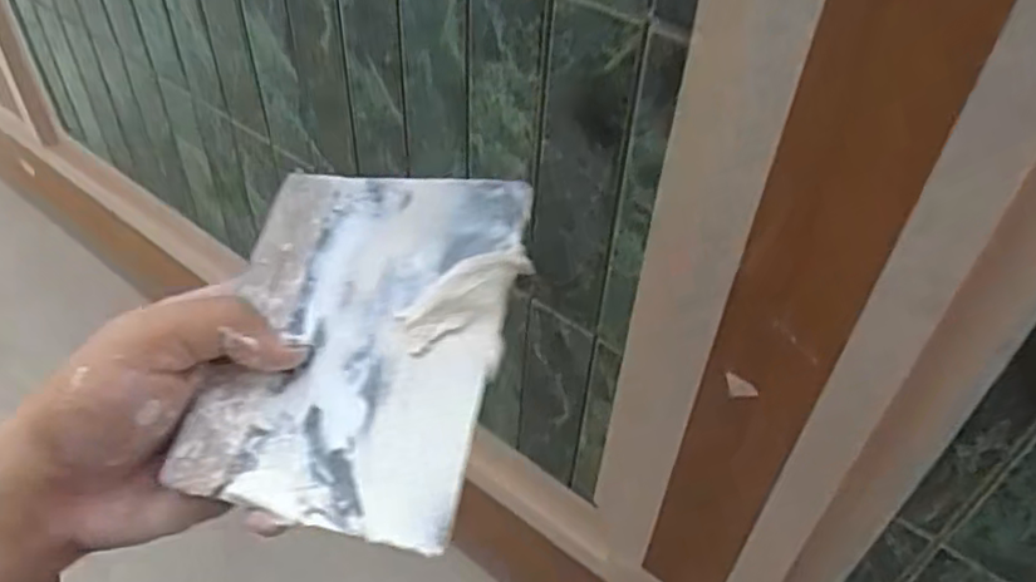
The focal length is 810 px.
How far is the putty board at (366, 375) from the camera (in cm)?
28.6
